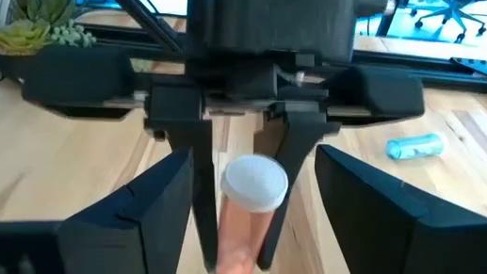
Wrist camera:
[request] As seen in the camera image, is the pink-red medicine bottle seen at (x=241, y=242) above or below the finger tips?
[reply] below
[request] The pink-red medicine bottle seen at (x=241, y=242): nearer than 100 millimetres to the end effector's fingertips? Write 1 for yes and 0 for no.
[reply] 1
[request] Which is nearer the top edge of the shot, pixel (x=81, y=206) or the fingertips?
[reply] the fingertips
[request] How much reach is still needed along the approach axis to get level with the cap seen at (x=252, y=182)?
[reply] 10 millimetres
